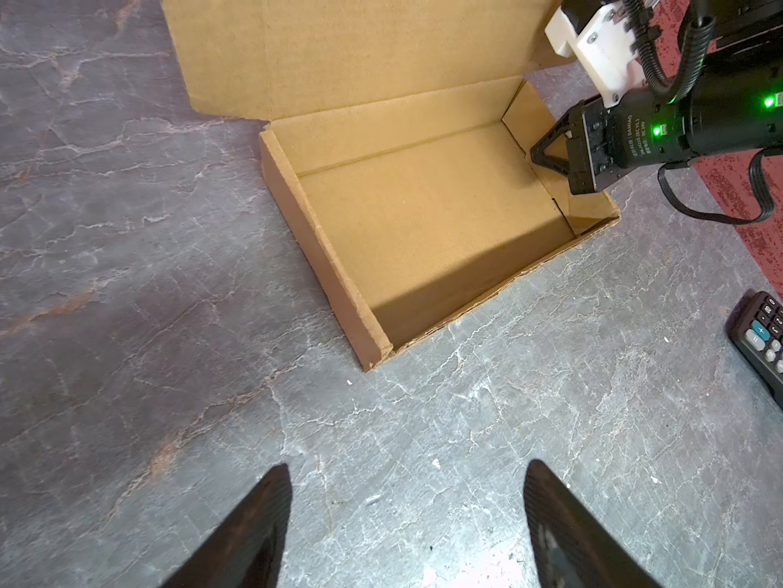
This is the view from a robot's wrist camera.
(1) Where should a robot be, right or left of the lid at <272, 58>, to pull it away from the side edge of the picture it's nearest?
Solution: Right.
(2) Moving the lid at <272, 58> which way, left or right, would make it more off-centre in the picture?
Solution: Left.
